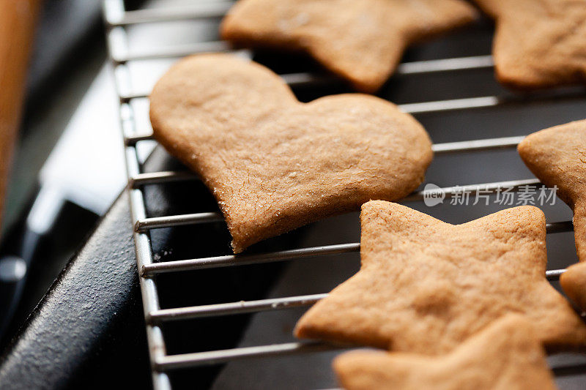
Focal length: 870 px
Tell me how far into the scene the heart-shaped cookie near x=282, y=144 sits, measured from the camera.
22.4 cm
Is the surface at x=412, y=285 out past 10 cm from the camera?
yep
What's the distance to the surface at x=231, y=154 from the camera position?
22.2 cm
